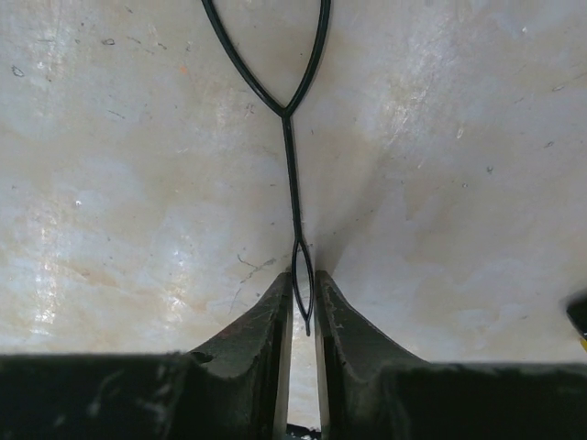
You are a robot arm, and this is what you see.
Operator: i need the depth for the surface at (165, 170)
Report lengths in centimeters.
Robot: Approximately 12.9 cm.
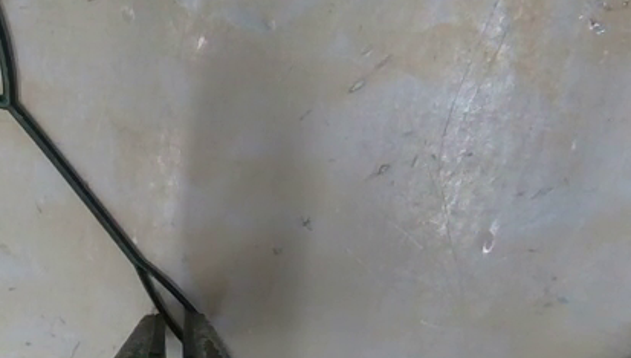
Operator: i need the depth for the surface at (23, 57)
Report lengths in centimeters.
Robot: Approximately 12.8 cm.
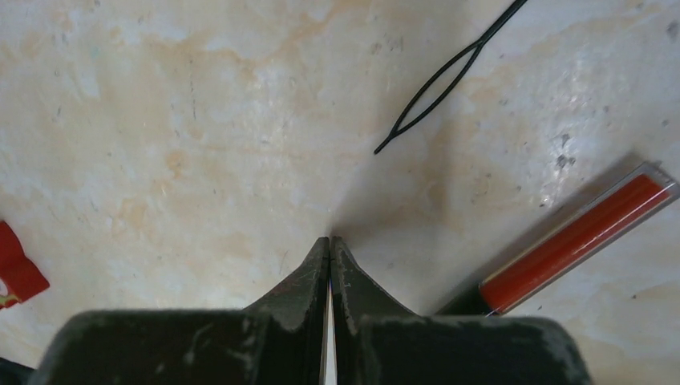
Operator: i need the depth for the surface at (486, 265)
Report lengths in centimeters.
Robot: Approximately 13.3 cm.
